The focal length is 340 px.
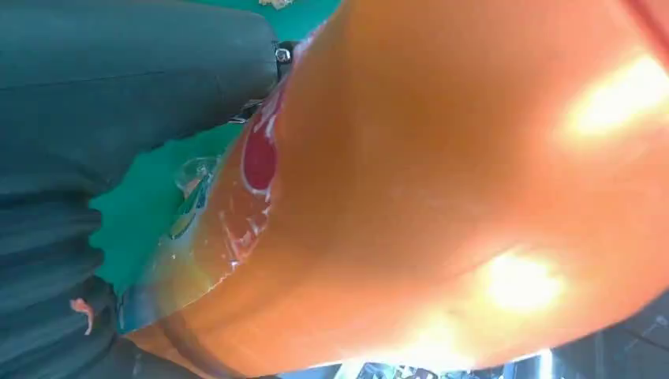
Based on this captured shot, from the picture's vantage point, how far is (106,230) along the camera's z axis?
30.7 centimetres

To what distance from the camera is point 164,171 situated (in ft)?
1.12

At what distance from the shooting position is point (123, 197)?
31.2 centimetres

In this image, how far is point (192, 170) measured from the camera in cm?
36.0
